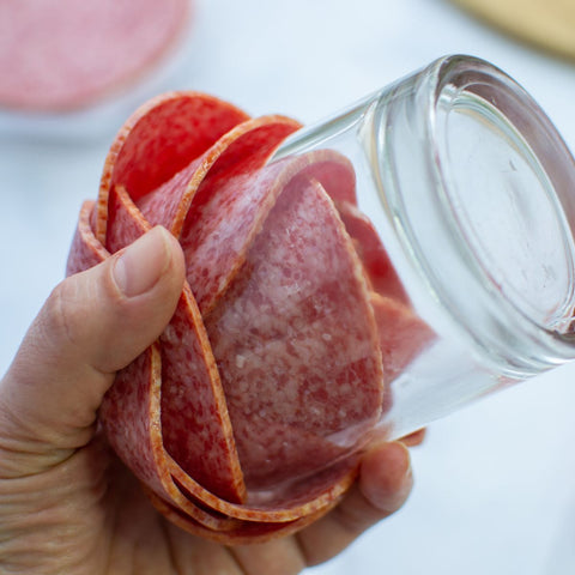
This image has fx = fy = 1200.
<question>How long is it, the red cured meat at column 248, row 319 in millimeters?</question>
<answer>98 millimeters</answer>
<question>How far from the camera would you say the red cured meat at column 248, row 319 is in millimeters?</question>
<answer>262 millimeters</answer>
